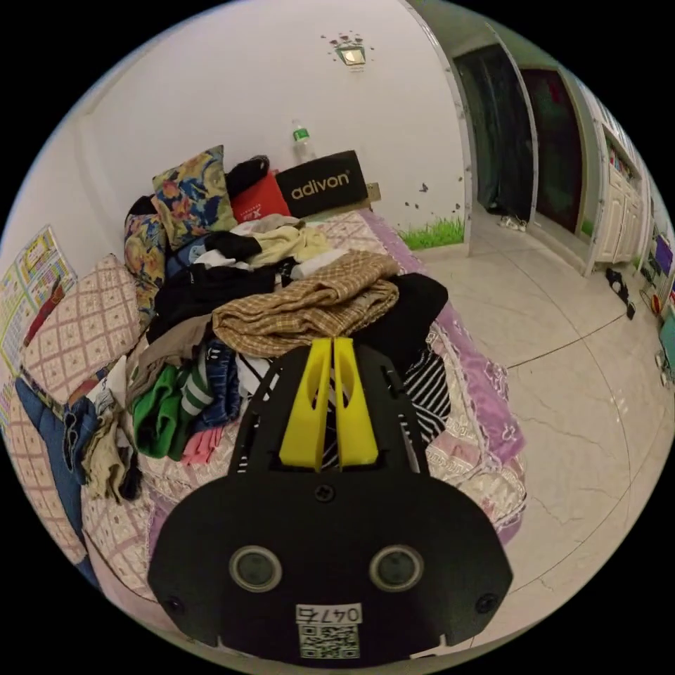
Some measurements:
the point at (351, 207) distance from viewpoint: 110.1 cm
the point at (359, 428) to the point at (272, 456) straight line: 3.3 cm
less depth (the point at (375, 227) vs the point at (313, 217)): The point at (375, 227)
